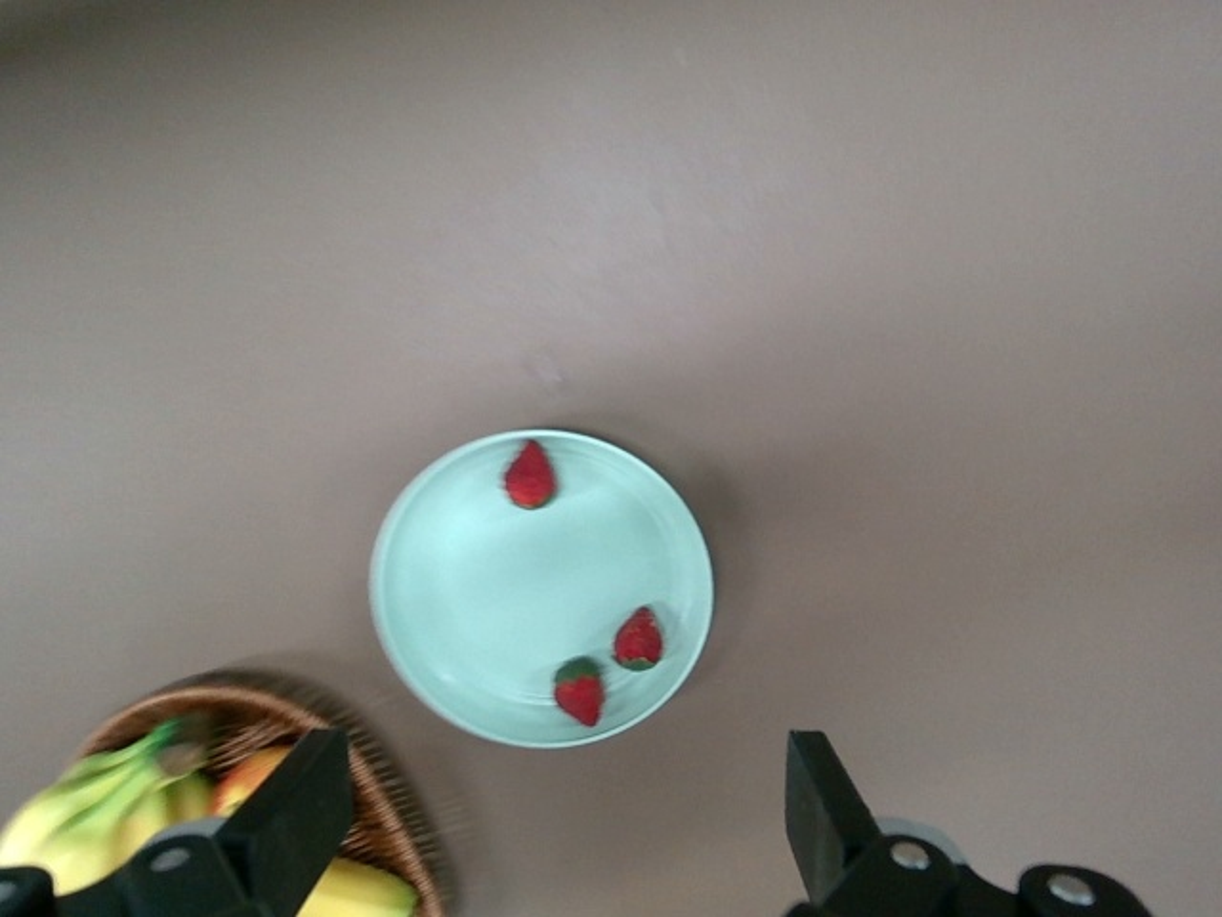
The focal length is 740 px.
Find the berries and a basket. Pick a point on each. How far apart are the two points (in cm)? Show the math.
Berries: pixel (531, 474), depth ≈ 41.6 cm
Basket: pixel (392, 814), depth ≈ 45.5 cm
Gap in the image plane ≈ 23.0 cm
Depth gap = 45.5 - 41.6 = 3.9 cm
Distance = sqrt(gap in the image plane^2 + depth gap^2) = sqrt(23.0^2 + 3.9^2) = 23.3 cm
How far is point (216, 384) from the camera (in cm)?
43.7
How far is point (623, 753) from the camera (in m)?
0.483
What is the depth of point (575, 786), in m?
0.488
